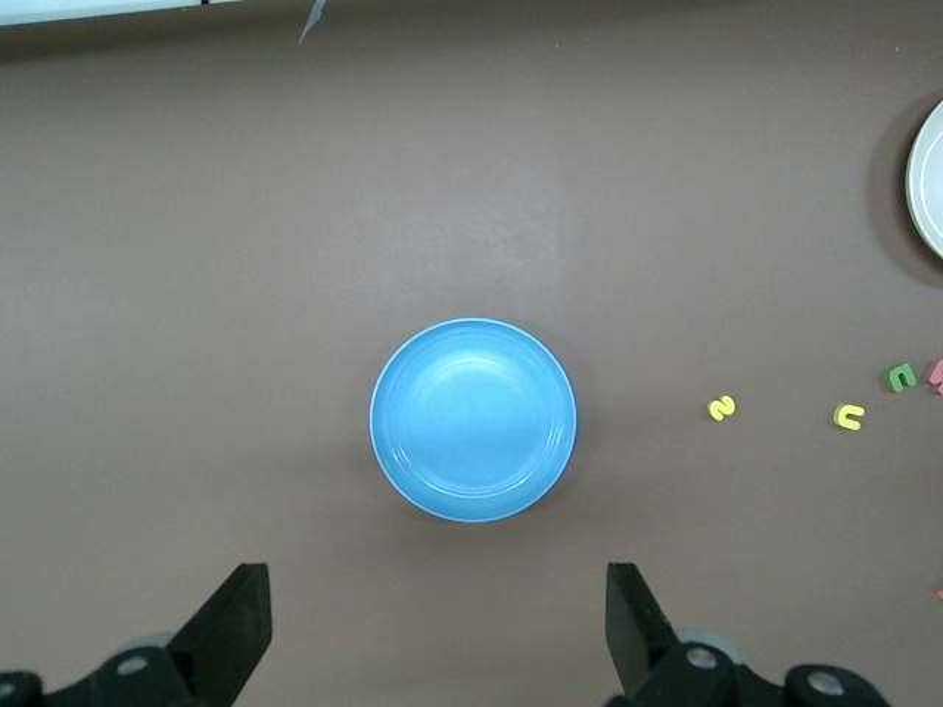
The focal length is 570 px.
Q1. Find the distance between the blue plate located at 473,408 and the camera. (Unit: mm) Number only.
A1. 564

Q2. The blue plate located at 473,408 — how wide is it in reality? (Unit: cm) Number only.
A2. 19.6

